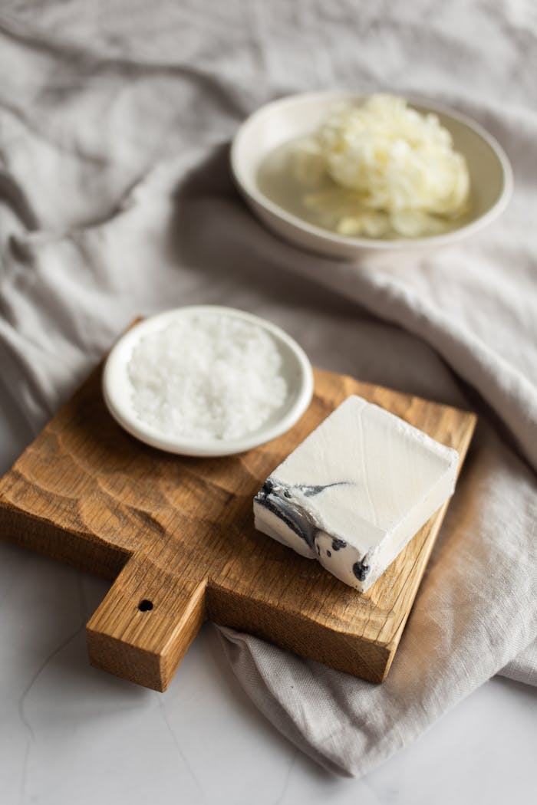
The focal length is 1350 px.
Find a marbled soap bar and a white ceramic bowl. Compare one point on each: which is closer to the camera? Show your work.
Marbled soap bar: pixel (357, 491), depth ≈ 52.7 cm
White ceramic bowl: pixel (308, 121), depth ≈ 74.4 cm
Comparison: 52.7 < 74.4
Answer: marbled soap bar
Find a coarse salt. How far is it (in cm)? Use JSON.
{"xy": [206, 379], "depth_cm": 58.3}
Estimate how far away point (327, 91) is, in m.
0.742
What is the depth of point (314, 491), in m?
0.527
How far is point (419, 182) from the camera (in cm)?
65.4
